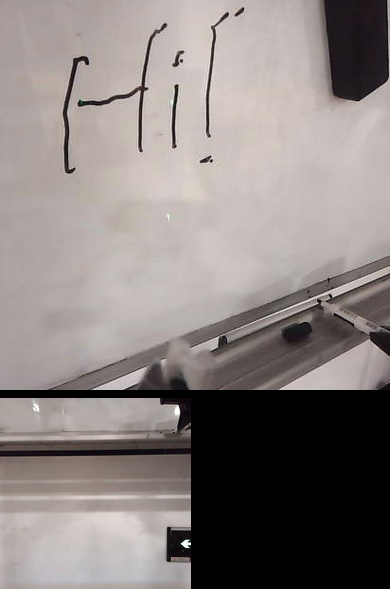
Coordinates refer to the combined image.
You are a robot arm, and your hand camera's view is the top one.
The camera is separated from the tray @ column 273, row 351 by 47.9 centimeters.
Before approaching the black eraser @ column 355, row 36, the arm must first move 13.4 centimeters right and 2.7 centimeters up.
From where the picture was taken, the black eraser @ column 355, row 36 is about 36.7 centimeters away.
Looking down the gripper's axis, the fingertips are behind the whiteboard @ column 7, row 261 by 17.0 centimeters.
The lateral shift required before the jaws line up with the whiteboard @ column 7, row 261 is 12.5 centimeters left.
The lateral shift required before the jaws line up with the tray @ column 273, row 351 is 8.2 centimeters right.
